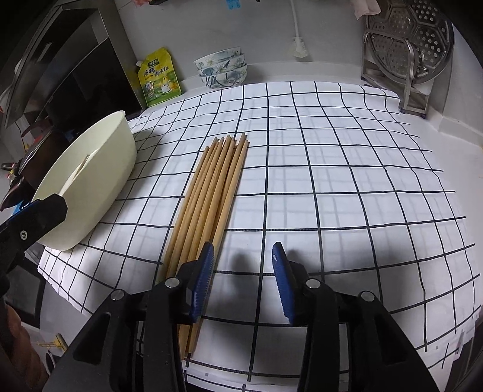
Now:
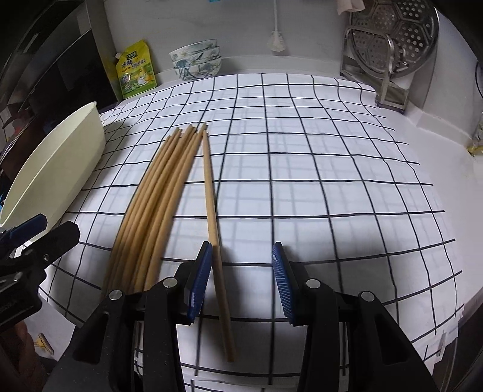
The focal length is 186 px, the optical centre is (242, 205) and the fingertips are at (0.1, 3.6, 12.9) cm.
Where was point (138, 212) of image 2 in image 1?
[190, 224]
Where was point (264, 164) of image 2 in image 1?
[306, 177]
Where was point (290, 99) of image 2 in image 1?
[321, 109]
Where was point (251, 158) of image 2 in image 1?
[294, 170]
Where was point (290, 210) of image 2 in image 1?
[333, 222]
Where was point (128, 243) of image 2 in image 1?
[176, 256]
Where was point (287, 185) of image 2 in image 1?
[330, 198]
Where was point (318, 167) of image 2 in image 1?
[355, 179]
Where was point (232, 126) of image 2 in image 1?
[269, 137]
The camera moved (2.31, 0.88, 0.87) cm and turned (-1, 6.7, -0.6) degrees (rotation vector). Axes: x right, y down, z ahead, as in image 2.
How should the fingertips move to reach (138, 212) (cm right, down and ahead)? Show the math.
In image 1: (190, 224)
Lens distortion: too large to triangulate
Estimated depth ~ 15.3 cm
Right of the camera ~ -9.7 cm
Down from the camera ~ 0.6 cm
Offset = (right, down, depth) - fingertips = (-9.7, 0.6, 15.3) - (0.1, 3.6, 12.9) = (-9.8, -3.0, 2.4) cm
Between the fingers? no
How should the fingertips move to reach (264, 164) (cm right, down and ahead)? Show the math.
In image 1: (306, 177)
Lens distortion: too large to triangulate
Estimated depth ~ 18.0 cm
Right of the camera = (x - centre x) * depth / focal length = (264 - 242) * 18.0 / 186 = 2.1 cm
Down from the camera = (y - centre y) * depth / focal length = (164 - 205) * 18.0 / 186 = -4.0 cm
Offset = (right, down, depth) - fingertips = (2.1, -4.0, 18.0) - (0.1, 3.6, 12.9) = (2.0, -7.6, 5.1) cm
Between the fingers? no
